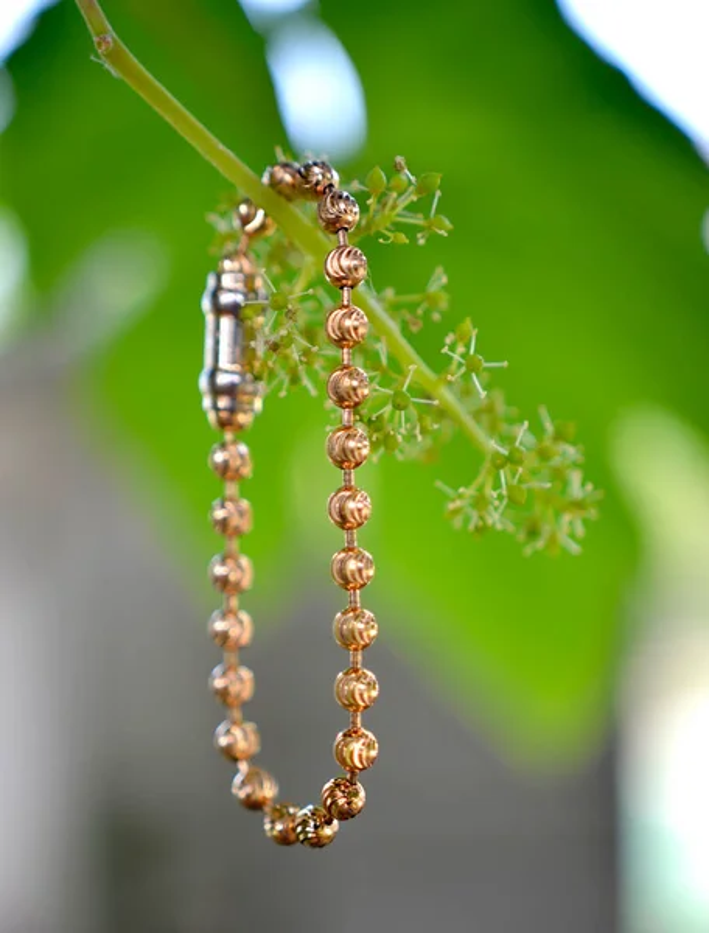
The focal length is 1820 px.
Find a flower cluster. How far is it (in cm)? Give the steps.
Position in the image: (409, 398)
Endpoints: (235, 202), (577, 551)
Apparent size = sqrt((577 - 235)^2 + (551 - 202)^2) = 489 px
True size: about 5.3 cm
Distance = focal length * true size / apparent size = 1820 * 5.3 / 489 = 19.7 cm
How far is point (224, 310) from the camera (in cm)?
20.4
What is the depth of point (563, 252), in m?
0.27
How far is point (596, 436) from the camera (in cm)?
26.9
